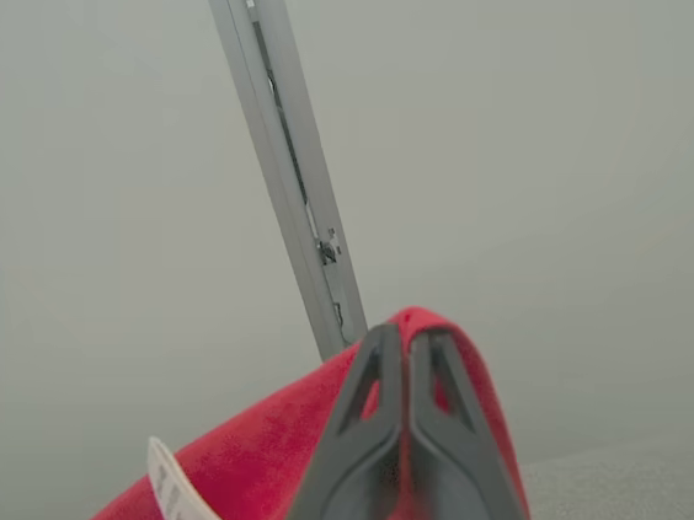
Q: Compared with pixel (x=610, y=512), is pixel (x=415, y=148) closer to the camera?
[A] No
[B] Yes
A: A
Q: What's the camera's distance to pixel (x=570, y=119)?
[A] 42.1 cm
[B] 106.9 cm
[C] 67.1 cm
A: C
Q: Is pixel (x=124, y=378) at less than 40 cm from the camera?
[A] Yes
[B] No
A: B
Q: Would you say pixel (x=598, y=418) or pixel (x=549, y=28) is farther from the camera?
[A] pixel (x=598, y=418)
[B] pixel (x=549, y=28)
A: A
